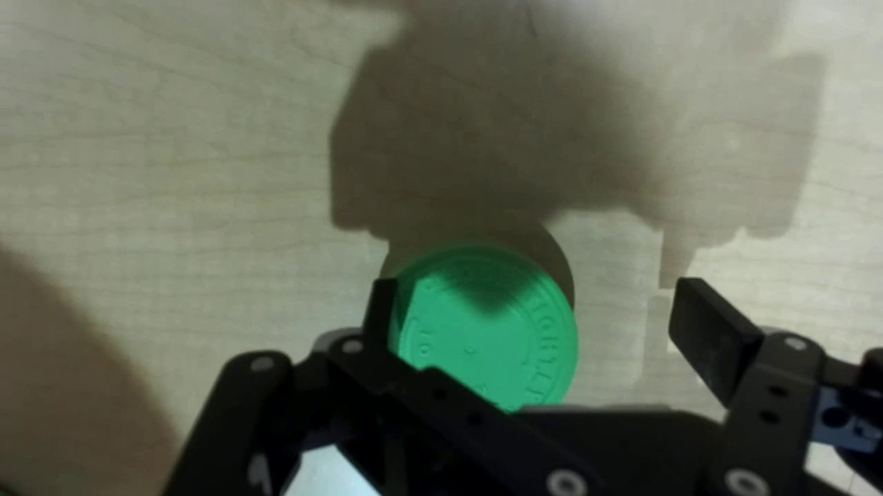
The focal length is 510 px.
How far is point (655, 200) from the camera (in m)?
0.175
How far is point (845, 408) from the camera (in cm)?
11.3
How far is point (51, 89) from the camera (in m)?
0.169
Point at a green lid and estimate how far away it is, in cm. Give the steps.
Location: (483, 326)
Endpoints: (396, 277), (575, 363)
Apparent size = sqrt((575 - 396)^2 + (363 - 277)^2) = 199 px
Actual size: about 6.5 cm
Depth = focal length * actual size / apparent size = 510 * 6.5 / 199 = 16.7 cm
